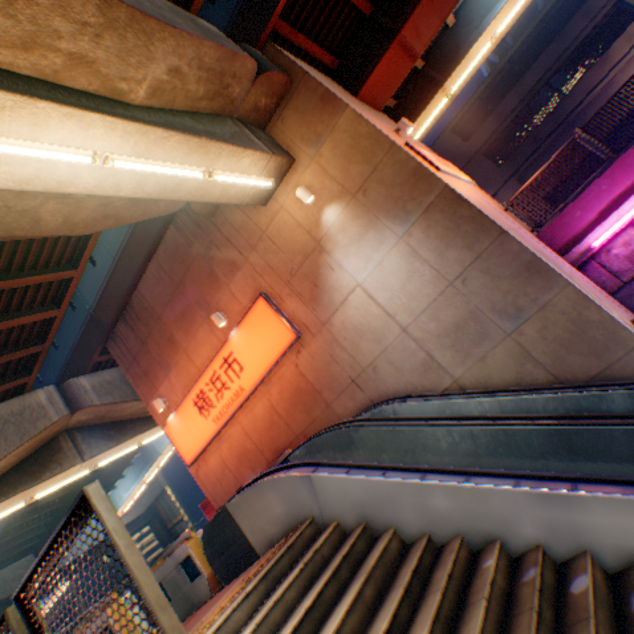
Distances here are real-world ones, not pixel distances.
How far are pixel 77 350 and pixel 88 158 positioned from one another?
1343cm

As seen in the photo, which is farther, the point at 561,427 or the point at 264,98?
the point at 264,98

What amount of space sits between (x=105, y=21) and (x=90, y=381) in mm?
14882

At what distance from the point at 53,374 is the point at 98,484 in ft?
66.0

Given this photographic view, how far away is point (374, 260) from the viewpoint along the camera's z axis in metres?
10.1

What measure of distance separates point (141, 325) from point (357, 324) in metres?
8.39

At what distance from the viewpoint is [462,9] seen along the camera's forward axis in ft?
52.3

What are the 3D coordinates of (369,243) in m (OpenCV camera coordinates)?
(1.21, -1.79, 10.12)

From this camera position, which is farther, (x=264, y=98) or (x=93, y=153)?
(x=264, y=98)

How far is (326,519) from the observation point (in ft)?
21.6

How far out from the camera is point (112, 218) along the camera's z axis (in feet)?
28.6

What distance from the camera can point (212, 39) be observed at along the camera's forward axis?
775 cm

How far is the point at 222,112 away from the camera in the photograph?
942 cm

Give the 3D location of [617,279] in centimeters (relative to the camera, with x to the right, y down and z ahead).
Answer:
(768, -104, 1160)

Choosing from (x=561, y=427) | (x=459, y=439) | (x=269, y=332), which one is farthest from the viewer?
(x=269, y=332)

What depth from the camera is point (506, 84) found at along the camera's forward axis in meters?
30.4

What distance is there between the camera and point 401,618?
4.71 metres

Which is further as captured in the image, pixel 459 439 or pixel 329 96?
pixel 329 96

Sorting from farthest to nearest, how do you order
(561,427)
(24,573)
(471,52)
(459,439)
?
(24,573), (471,52), (459,439), (561,427)

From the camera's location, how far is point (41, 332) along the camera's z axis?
545 inches

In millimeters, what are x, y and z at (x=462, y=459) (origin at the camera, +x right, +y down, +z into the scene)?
(2354, 2313, 7473)

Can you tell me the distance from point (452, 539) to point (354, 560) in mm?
1251

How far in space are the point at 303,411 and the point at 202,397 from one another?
366cm
